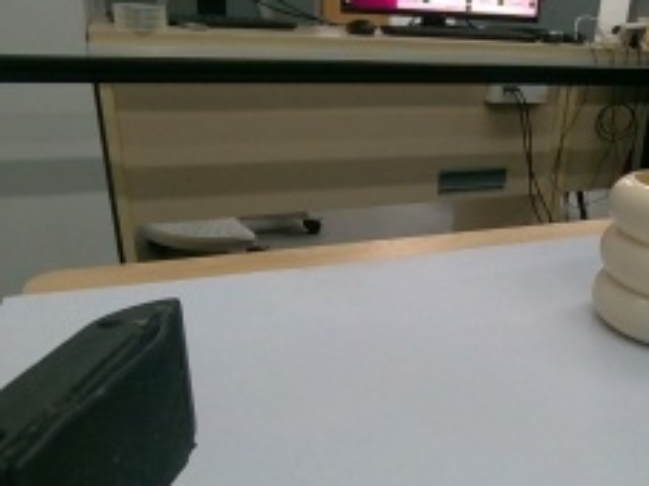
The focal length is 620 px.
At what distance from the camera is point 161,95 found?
141.2 cm

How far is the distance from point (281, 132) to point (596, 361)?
1.23 meters

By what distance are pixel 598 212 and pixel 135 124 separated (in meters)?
1.30

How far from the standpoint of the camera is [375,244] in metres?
0.59

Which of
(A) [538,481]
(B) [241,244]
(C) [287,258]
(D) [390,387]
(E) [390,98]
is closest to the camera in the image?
(A) [538,481]

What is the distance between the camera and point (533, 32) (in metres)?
1.80

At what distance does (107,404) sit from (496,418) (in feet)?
0.88

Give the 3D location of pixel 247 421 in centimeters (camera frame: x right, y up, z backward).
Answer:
(-3.7, -8.9, -31.2)

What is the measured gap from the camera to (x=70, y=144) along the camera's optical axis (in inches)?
54.23

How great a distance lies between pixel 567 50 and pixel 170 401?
1.64m

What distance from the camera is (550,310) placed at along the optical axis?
1.383 feet

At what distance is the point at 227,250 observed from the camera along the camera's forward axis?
6.796ft

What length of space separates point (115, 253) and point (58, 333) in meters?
1.12

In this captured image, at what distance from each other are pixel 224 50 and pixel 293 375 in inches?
45.05

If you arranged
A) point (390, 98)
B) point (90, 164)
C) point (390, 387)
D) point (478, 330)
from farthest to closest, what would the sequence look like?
point (390, 98), point (90, 164), point (478, 330), point (390, 387)

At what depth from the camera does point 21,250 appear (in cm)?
141.1

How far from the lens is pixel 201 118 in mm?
1454

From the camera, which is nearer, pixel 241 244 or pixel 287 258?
pixel 287 258

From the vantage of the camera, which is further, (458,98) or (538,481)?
(458,98)

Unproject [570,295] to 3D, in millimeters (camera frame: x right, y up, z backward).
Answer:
(185, -39, -445)

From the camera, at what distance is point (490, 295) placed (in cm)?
44.7

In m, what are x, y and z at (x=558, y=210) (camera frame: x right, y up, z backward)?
(0.698, 0.100, -1.780)

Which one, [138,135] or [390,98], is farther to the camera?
[390,98]
